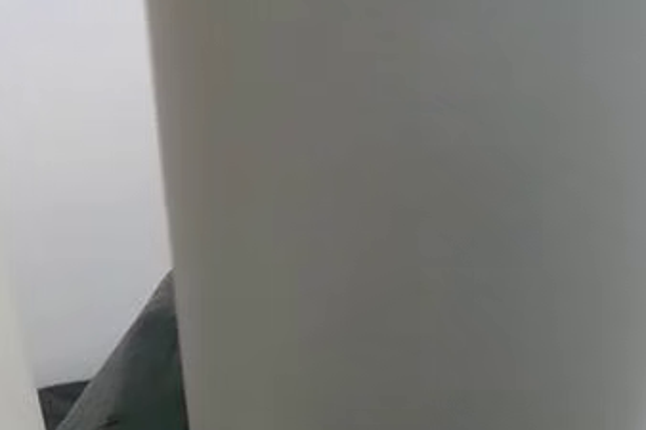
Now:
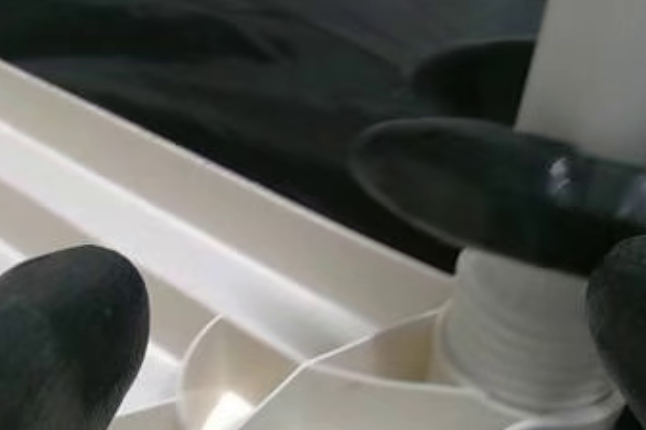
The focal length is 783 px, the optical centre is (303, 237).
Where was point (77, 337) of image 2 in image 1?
on the gripper
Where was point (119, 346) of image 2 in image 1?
on the gripper
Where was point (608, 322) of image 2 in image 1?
on the gripper
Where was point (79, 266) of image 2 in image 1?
on the gripper
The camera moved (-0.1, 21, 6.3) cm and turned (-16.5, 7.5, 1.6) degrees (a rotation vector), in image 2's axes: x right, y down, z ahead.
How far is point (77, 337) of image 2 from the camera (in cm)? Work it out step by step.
Match in image 1: it moves with the camera, so can't triangulate
Depth by eye ≈ 7.9 cm
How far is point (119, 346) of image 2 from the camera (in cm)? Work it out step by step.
Match in image 1: it moves with the camera, so can't triangulate
Depth by eye ≈ 9.1 cm
